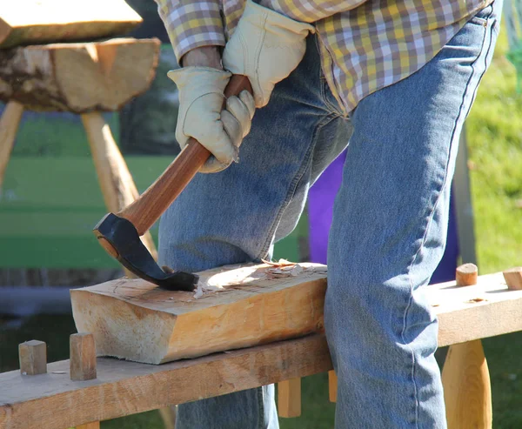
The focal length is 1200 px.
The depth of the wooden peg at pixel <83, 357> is 1.7 m.
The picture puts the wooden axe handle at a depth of 1.8 m.
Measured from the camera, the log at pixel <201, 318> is 1.8 m away.
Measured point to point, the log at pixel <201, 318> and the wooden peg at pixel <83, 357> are 0.2 m apart.
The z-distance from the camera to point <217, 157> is 1.9 m.
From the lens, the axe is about 1.8 m away.
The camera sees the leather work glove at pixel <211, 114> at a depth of 1.9 m.
